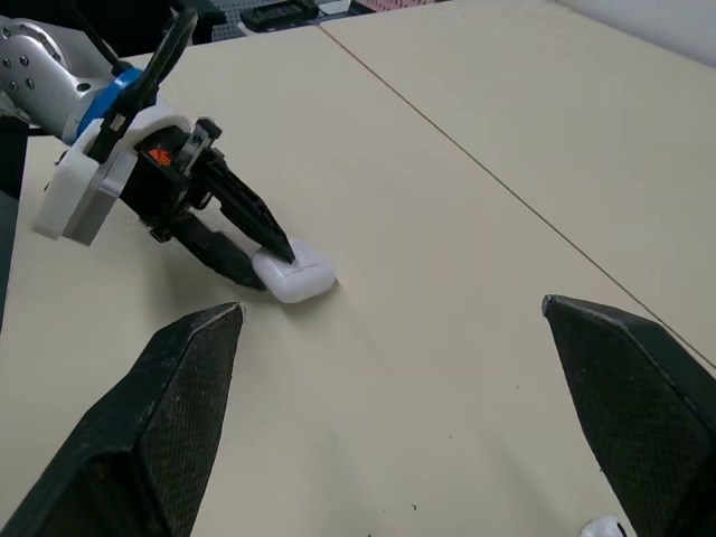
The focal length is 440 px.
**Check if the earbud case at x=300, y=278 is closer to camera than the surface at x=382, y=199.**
Yes.

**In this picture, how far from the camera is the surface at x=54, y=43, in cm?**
24.1 cm.

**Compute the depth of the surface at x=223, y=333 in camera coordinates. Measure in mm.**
88 mm.

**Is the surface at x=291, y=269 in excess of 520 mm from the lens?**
No.

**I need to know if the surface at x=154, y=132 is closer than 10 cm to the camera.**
No.

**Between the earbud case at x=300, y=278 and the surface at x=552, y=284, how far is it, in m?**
0.170 m.

